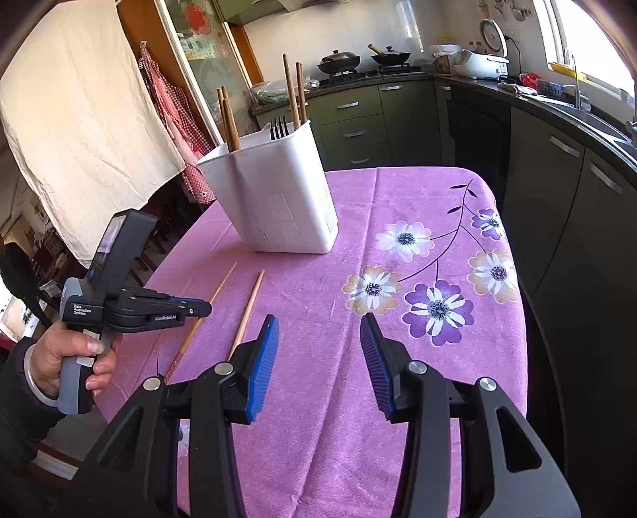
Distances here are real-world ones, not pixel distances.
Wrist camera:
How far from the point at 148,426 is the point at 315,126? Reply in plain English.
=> The estimated distance from the point at 148,426 to the point at 315,126 is 1.778 metres.
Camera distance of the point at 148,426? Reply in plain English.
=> From where the picture was taken, the point at 148,426 is about 0.045 metres away.
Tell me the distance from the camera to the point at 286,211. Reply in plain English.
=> Measured from the camera, the point at 286,211 is 0.271 metres away.
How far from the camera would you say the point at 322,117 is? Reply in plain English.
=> The range from the camera to the point at 322,117 is 1.464 metres.
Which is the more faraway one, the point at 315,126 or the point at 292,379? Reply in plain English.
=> For the point at 315,126 versus the point at 292,379, the deeper object is the point at 315,126.
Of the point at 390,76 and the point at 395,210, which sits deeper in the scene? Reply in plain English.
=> Comparing the point at 395,210 and the point at 390,76, the more distant object is the point at 390,76.
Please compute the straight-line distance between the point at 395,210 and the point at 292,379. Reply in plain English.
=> The distance of the point at 395,210 from the point at 292,379 is about 0.258 metres.
